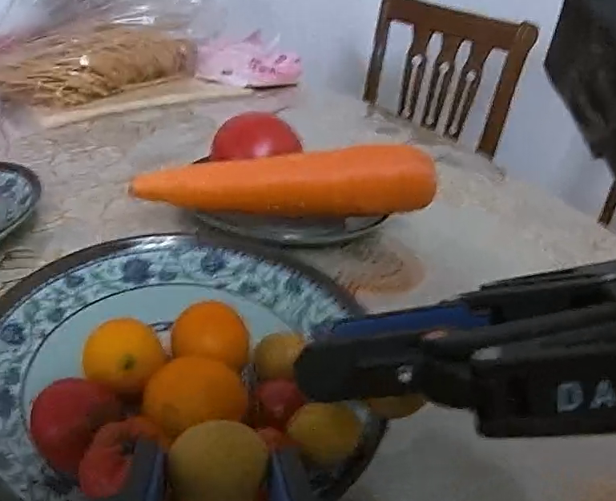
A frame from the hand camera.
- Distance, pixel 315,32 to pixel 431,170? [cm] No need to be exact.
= 123
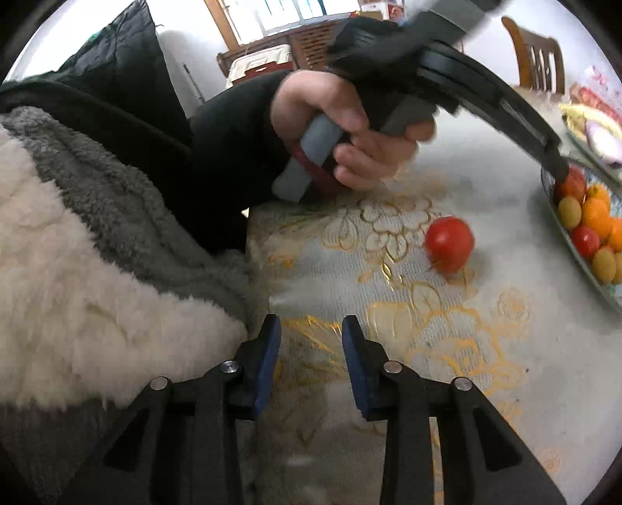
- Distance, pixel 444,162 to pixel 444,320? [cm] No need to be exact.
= 14
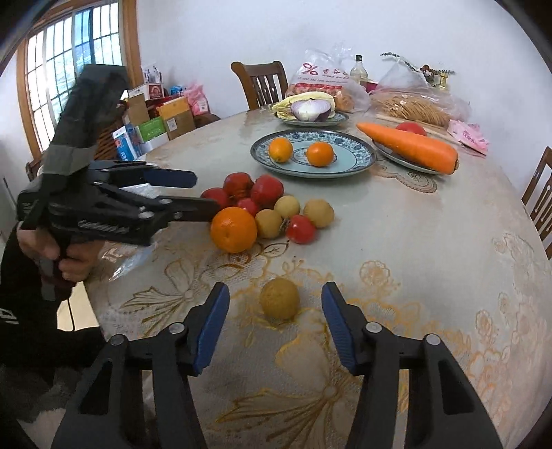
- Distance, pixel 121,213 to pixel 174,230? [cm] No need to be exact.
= 9
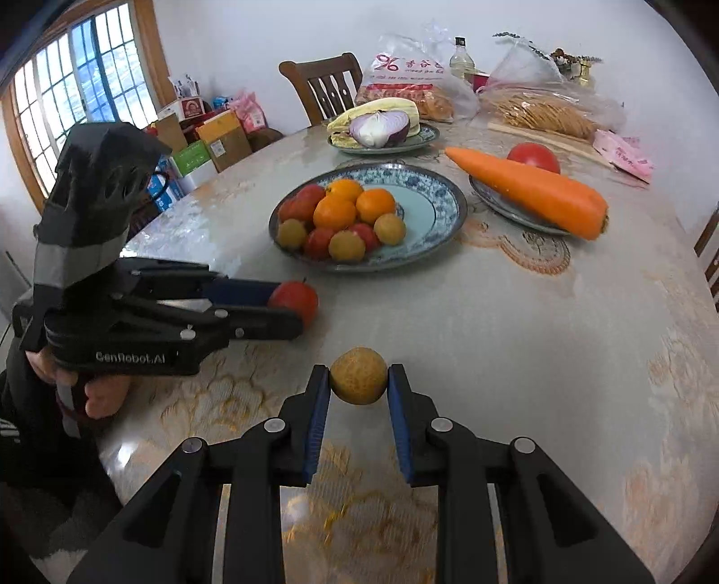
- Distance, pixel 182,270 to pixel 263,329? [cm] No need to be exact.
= 8
